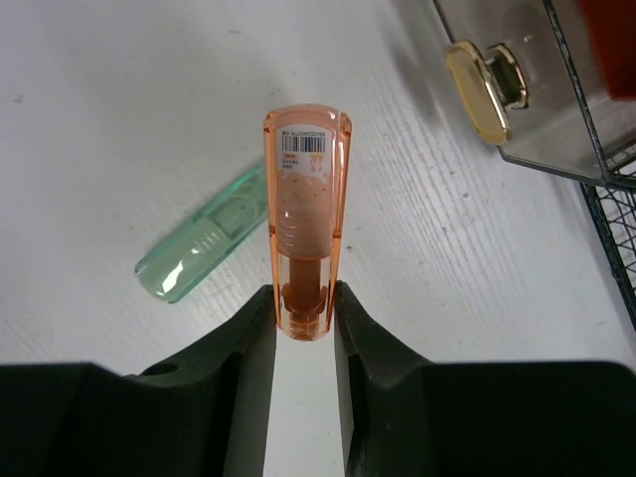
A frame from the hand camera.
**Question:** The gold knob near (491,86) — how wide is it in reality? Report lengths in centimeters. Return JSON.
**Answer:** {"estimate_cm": 2.1}

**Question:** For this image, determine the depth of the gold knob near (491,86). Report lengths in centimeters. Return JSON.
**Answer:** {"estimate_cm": 12.8}

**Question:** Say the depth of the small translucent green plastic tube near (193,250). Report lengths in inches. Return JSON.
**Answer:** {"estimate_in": 7.2}

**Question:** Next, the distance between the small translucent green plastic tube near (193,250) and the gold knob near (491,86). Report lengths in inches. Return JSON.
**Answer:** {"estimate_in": 5.5}

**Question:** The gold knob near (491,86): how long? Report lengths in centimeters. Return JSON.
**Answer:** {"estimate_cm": 3.2}

